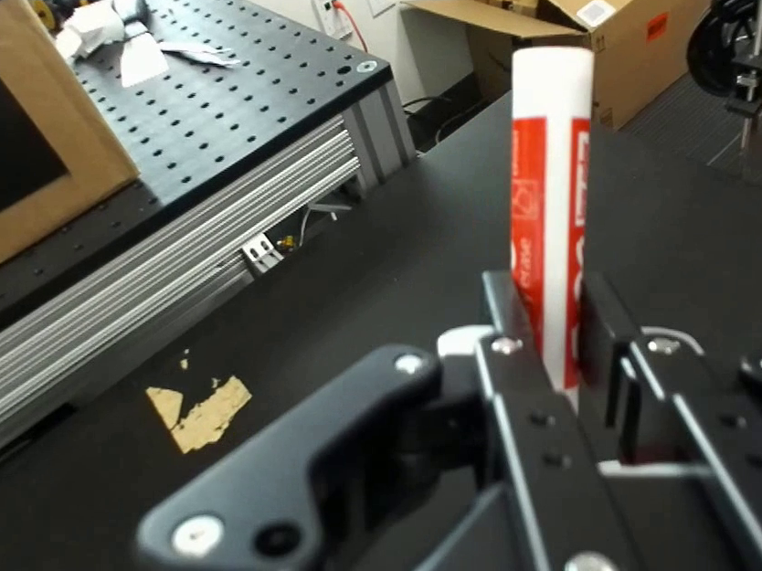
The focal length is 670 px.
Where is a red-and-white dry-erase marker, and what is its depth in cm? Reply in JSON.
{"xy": [551, 69], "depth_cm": 14.5}
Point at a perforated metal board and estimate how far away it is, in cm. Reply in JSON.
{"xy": [206, 120], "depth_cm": 46.9}
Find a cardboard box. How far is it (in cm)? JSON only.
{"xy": [624, 16], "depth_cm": 130.3}
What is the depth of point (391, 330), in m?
0.42
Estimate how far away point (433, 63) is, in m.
1.54
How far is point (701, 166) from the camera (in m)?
0.45
